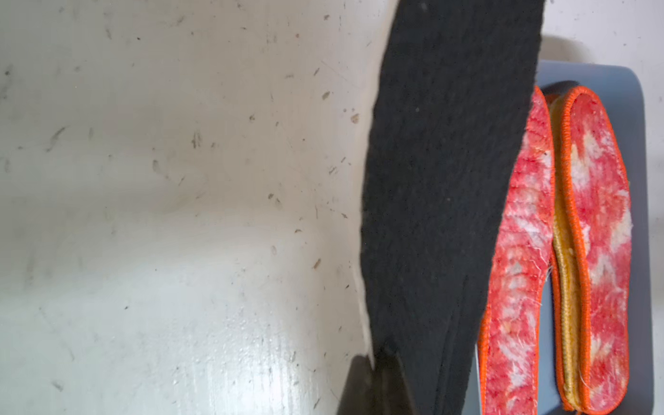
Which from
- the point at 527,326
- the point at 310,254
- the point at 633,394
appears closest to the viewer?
the point at 310,254

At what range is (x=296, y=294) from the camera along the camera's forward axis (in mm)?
171

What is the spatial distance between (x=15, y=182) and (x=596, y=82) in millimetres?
334

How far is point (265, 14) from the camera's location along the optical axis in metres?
0.156

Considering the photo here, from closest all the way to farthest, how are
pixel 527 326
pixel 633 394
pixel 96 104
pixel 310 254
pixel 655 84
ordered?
pixel 96 104, pixel 310 254, pixel 527 326, pixel 633 394, pixel 655 84

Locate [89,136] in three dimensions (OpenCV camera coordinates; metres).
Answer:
(-0.094, -0.027, 0.139)

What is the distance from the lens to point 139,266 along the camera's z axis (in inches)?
5.84

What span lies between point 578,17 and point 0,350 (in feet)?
1.285

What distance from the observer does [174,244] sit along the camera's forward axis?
5.97 inches

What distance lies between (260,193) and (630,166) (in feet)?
0.947

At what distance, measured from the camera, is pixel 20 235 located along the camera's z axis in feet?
0.446

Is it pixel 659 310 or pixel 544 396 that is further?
pixel 659 310

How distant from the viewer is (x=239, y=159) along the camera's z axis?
15.7 cm

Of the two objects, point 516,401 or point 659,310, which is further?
point 659,310

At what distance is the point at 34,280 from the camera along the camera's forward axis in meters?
0.138

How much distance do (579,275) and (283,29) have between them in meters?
0.251

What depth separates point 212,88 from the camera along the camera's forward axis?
152mm

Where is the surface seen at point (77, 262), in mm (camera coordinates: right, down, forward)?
(-98, 20, 142)

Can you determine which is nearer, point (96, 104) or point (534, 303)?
point (96, 104)

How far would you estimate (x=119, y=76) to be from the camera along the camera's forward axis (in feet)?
0.462

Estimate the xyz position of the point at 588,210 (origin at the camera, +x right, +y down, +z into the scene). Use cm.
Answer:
(18.5, 0.2, 20.6)

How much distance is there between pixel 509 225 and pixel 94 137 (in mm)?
209

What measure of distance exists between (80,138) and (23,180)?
23mm
